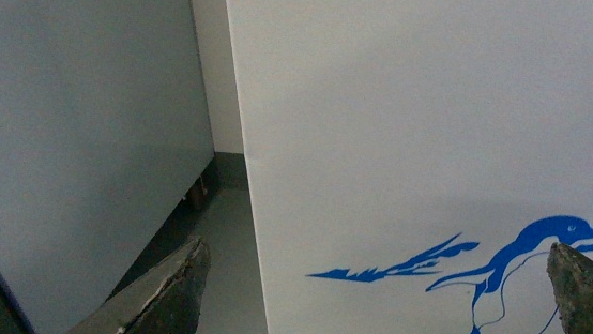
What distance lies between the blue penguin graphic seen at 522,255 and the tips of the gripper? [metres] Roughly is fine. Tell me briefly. 0.20 metres away.
